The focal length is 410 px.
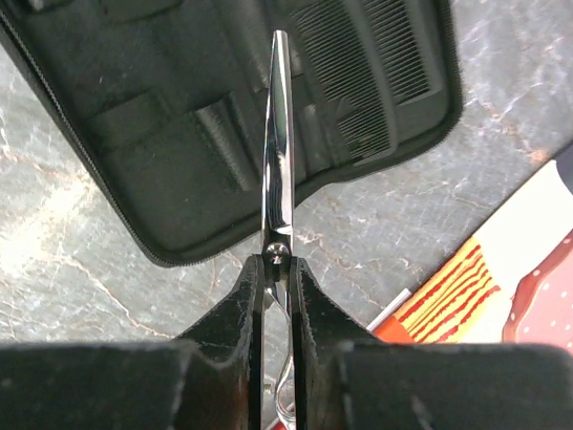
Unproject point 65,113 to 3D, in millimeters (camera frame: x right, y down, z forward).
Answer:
(-100, -46, 183)

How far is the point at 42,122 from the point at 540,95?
0.334m

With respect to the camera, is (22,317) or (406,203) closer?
(22,317)

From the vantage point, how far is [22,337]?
0.237 meters

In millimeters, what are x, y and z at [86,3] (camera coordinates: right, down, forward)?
(-87, -92, 175)

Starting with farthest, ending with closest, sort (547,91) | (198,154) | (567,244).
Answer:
(567,244), (547,91), (198,154)

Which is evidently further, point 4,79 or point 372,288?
point 372,288

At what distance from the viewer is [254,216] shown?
0.807ft

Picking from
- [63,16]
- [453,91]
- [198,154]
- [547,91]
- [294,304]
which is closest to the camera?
[294,304]

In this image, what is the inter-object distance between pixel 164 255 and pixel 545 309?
0.357 meters

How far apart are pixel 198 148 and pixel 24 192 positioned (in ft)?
0.299

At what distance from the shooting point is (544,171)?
0.337m

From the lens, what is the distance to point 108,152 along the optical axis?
19.8 centimetres

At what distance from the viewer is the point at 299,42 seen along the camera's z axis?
8.47 inches

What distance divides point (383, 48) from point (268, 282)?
6.15 inches

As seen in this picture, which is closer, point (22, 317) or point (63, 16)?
point (63, 16)

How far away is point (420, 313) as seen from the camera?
0.341 metres

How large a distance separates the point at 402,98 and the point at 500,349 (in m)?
0.227

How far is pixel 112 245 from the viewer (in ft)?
0.771

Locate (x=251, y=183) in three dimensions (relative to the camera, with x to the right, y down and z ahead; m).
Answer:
(-0.020, -0.018, 0.236)

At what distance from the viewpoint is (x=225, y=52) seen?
0.680 ft

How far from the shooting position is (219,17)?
199mm

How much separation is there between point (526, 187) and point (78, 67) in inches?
13.15
